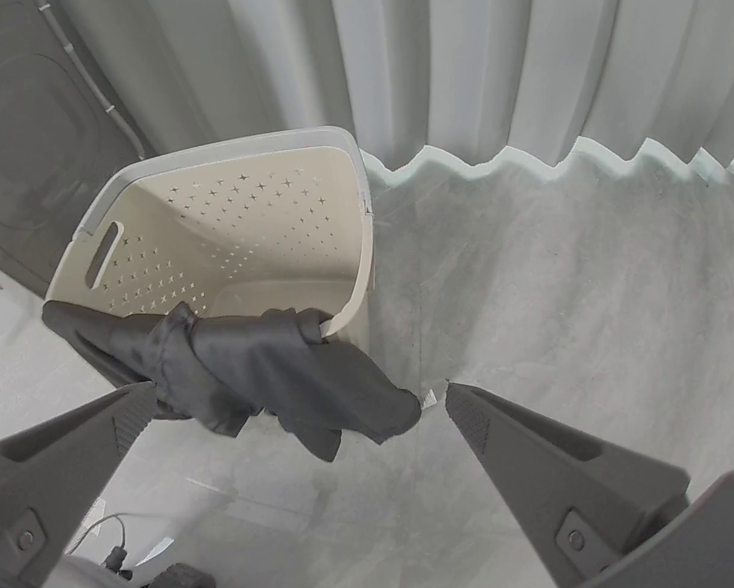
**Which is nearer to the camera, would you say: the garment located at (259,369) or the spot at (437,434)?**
The garment located at (259,369), I think.

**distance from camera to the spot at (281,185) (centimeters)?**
Approximately 41.2 cm.

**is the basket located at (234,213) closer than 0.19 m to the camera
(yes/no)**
no

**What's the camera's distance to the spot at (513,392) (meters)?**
Maybe 0.532 m.

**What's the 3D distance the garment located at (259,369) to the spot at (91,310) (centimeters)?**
Looks like 23.1 cm.

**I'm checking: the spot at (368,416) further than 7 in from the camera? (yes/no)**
yes

